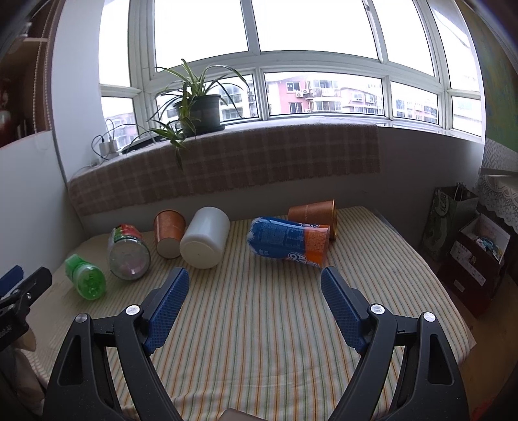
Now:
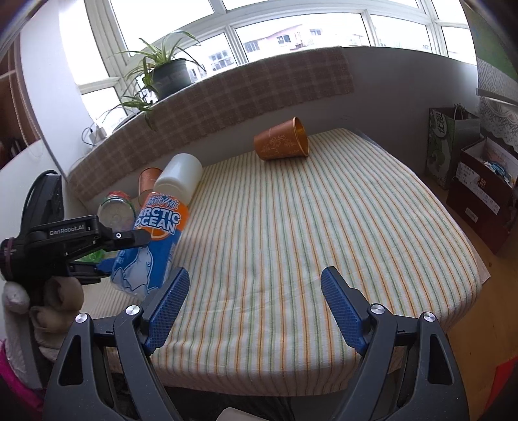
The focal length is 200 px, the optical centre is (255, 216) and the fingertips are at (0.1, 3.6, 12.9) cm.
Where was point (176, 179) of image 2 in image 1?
[209, 238]
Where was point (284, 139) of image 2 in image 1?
[319, 220]
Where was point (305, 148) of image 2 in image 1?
[334, 230]
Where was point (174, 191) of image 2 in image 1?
[206, 251]
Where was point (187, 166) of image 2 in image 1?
[217, 224]
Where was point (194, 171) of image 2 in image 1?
[224, 229]
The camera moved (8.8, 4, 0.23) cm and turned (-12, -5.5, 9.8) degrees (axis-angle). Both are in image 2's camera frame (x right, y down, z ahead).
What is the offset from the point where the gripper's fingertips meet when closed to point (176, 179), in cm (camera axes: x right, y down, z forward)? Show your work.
Match in image 1: (209, 238)
Lens distortion: too large to triangulate
Depth by eye ~ 29.5 cm
Right of the camera ~ -12.5 cm
Down from the camera ~ -5.8 cm
Offset = (right, down, depth) - fingertips = (-12.5, -5.8, 29.5) - (0.1, 3.6, 12.9) = (-12.6, -9.4, 16.6) cm
Would the fingertips close on that exact spot? no
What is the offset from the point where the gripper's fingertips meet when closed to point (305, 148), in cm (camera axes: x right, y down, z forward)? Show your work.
Match in image 1: (334, 230)
Lens distortion: small
Corrected for the turn = (334, 230) rotated by (12, 5.5, -9.8) degrees = (356, 171)
Parallax in x = 356 - 305 = 51 px
Pixels from centre = 356 - 255 = 101 px
Depth = (focal length * move right - pixels from centre * move ahead) / parallax = (200 * 8.8 - 101 * 0.23) / 51 = (1760 - 23.23) / 51 = 1736.77 / 51 = 34.1 cm
Right of the camera ~ 9.0 cm
Down from the camera ~ -12.3 cm
Offset = (right, down, depth) - fingertips = (9.0, -12.3, 34.1) - (0.1, 3.6, 12.9) = (8.9, -15.9, 21.2) cm
Would the fingertips close on that exact spot? no
